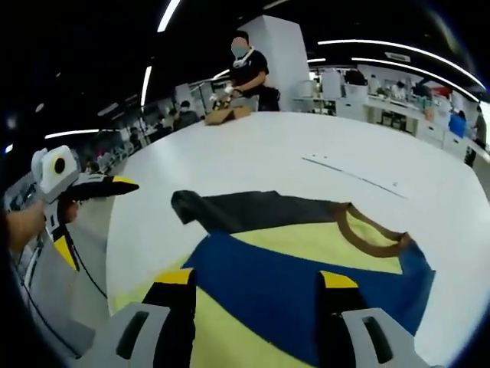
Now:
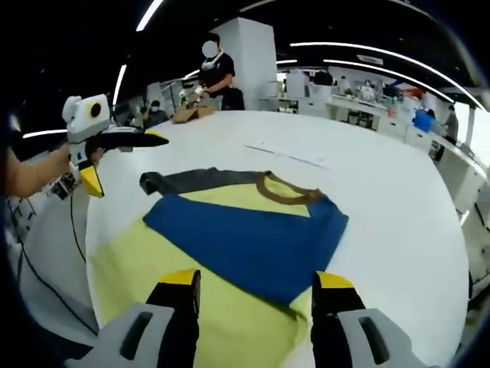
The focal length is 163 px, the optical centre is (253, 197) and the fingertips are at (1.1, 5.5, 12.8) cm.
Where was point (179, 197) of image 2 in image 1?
[232, 238]
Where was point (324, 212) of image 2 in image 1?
[416, 268]
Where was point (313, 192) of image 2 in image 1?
[403, 237]
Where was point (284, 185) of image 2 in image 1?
[371, 227]
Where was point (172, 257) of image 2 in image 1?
[230, 329]
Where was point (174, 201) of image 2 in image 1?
[227, 244]
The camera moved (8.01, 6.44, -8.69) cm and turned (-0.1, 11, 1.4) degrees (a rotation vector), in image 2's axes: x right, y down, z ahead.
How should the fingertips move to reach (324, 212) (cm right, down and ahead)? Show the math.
Match in image 1: (416, 268)
Lens distortion: too large to triangulate
Depth by eye ≈ 24.9 cm
Right of the camera ≈ 11.6 cm
Down from the camera ≈ 2.6 cm
Offset = (right, down, depth) − fingertips = (11.6, 2.6, 24.9) − (1.1, 5.5, 12.8) = (10.5, -2.9, 12.1) cm
If I closed now, would that point be between the fingertips? no
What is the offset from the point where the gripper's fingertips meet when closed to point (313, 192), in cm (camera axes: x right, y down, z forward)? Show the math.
Match in image 1: (403, 237)
Lens distortion: too large to triangulate
Depth by eye ≈ 29.1 cm
Right of the camera ≈ 11.2 cm
Down from the camera ≈ -0.9 cm
Offset = (right, down, depth) − fingertips = (11.2, -0.9, 29.1) − (1.1, 5.5, 12.8) = (10.1, -6.4, 16.3) cm
If I closed now, would that point be between the fingertips? no
